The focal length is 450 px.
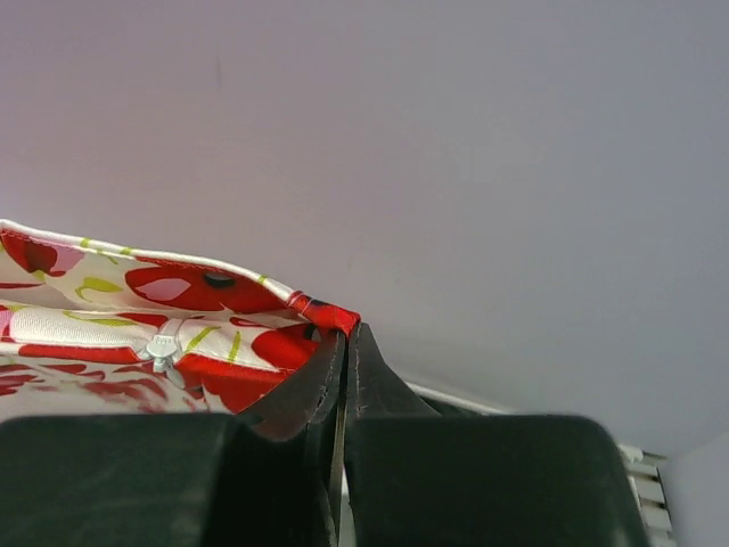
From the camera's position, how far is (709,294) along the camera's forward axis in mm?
316

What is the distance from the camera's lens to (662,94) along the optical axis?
0.22m

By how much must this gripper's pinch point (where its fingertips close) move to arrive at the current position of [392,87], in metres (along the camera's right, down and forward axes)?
(0.019, -0.122, 0.094)

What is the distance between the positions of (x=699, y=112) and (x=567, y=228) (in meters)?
0.09

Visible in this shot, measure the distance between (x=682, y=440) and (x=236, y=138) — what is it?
1.796 feet

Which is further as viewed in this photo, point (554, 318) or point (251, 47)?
point (554, 318)

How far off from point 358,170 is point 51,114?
0.691ft

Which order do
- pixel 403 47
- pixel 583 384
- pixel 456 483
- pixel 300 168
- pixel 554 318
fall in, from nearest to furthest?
1. pixel 456 483
2. pixel 403 47
3. pixel 300 168
4. pixel 554 318
5. pixel 583 384

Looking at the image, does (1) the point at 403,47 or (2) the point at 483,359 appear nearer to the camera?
(1) the point at 403,47

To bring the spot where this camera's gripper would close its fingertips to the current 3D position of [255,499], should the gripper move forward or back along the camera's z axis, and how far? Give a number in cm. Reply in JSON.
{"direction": "back", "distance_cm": 10.8}

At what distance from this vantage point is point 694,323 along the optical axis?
343 millimetres

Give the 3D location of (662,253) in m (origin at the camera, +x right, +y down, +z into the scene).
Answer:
(0.196, -0.015, 0.295)

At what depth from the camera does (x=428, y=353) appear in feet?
1.52

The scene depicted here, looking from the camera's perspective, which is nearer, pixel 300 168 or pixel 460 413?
pixel 300 168

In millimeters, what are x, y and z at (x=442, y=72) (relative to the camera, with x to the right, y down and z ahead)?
(39, -106, 232)

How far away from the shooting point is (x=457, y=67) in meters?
0.23

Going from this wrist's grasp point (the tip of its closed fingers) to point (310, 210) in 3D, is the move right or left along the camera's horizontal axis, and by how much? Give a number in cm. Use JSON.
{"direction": "left", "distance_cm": 3.5}

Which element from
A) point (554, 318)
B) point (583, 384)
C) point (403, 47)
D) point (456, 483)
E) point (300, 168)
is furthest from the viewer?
point (583, 384)

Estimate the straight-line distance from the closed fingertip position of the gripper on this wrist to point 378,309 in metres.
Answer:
0.26

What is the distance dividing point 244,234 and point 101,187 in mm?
114

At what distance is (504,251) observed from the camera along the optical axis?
1.055 feet

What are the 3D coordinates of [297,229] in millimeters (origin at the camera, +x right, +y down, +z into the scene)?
(-52, -36, 344)

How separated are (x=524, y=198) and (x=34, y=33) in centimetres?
30.6

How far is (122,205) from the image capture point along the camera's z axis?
1.174 feet

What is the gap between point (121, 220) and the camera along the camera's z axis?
1.225 ft

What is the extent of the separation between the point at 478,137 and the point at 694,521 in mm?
491

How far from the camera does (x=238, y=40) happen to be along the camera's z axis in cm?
23.7
